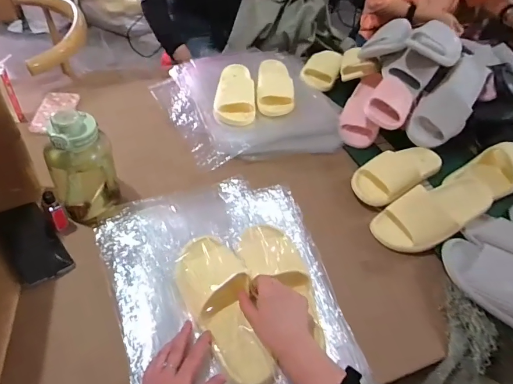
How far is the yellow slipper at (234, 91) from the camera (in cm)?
96.5
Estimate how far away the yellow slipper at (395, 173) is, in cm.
79.9
